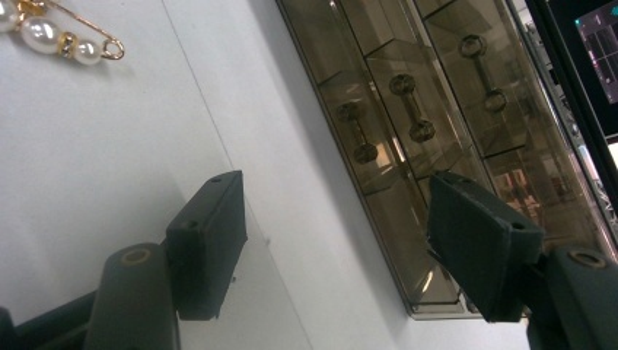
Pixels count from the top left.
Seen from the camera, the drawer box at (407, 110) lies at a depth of 16.1cm.
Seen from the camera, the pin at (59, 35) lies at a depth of 9.1cm.
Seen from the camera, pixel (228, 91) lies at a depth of 14.2cm.
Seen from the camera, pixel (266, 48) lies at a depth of 16.9cm.
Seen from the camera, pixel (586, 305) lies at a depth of 5.1cm.
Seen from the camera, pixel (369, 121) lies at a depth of 17.6cm.
